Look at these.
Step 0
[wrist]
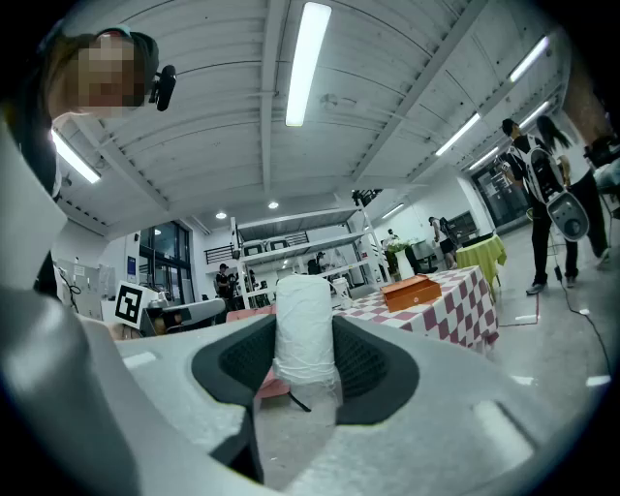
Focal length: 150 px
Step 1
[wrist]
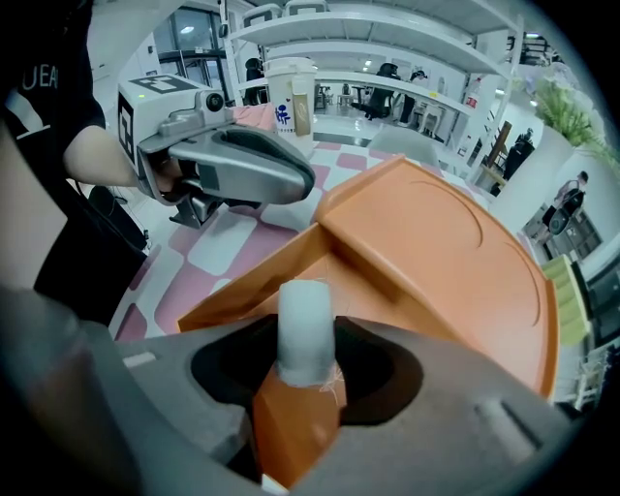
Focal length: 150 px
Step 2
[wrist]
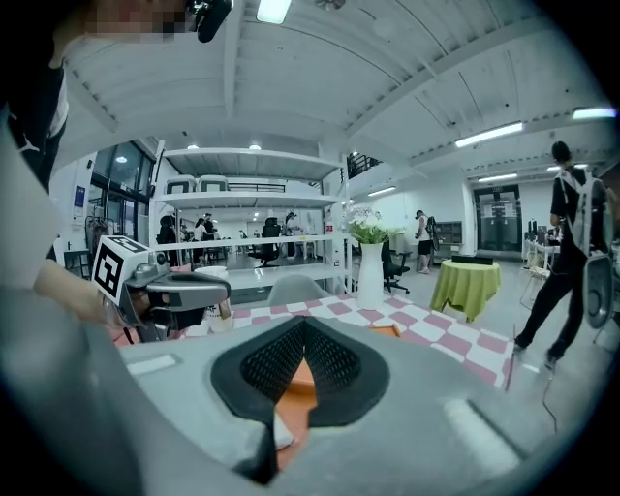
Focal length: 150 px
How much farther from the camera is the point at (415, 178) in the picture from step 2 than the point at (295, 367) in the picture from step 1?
3.70 m.
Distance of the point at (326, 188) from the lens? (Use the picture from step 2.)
2.10 m.
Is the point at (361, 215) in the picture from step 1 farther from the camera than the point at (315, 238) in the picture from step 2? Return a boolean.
False
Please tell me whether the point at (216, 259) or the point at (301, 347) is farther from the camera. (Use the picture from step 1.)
The point at (216, 259).
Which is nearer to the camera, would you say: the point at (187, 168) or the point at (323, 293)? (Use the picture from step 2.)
The point at (323, 293).
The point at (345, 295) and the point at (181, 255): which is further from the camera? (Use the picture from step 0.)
The point at (181, 255).
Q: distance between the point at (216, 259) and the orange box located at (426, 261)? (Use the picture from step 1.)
0.20 m.
